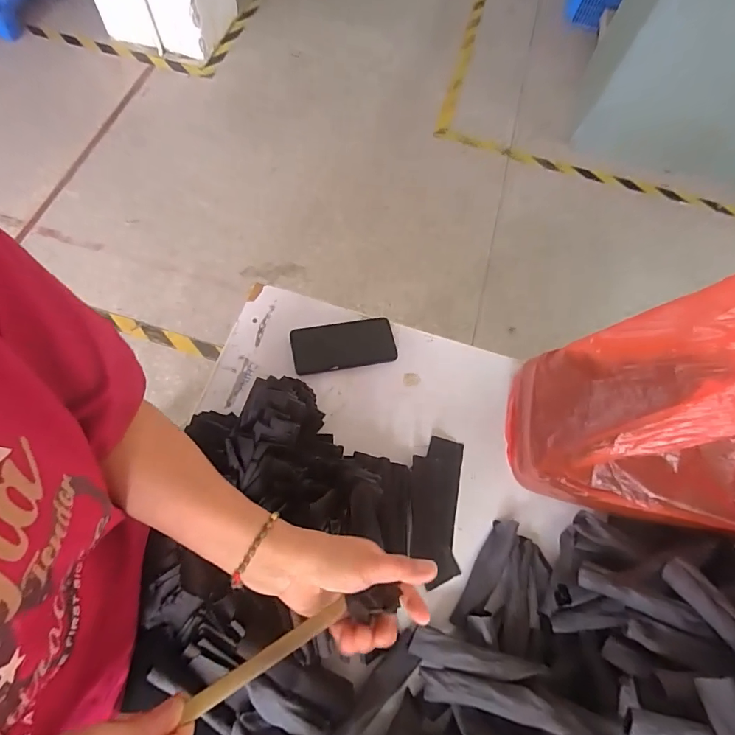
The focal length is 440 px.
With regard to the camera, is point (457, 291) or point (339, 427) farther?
point (457, 291)

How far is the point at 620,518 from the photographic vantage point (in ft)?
2.100

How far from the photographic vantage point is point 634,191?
81.36 inches

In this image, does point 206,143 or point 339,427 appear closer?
point 339,427

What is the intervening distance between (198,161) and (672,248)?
2.162m

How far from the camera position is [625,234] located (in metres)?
2.062

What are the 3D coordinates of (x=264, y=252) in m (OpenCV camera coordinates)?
(-0.413, -0.460, 1.688)

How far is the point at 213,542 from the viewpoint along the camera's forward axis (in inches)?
14.27

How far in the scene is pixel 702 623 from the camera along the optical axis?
50.0 centimetres

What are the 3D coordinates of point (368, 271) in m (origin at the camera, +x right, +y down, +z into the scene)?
(-0.001, -0.394, 1.759)

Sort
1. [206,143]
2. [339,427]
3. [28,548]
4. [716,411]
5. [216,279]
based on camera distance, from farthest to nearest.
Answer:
[206,143], [216,279], [339,427], [716,411], [28,548]

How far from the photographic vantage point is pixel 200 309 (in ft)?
5.282

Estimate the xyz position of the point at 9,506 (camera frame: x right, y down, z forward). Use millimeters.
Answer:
(-192, 74, 227)

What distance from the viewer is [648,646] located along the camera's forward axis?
19.66 inches

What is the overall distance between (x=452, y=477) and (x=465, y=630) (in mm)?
189

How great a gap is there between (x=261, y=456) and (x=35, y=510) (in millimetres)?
320

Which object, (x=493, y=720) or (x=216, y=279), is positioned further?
(x=216, y=279)

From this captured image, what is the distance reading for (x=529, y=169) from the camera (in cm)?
203.3

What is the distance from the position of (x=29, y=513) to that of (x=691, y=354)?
591 millimetres

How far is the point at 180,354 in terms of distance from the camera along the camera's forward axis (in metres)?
1.501

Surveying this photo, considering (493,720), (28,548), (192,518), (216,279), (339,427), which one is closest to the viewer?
(28,548)

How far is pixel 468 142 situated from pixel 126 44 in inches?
69.93

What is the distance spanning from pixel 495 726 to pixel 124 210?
1985 mm
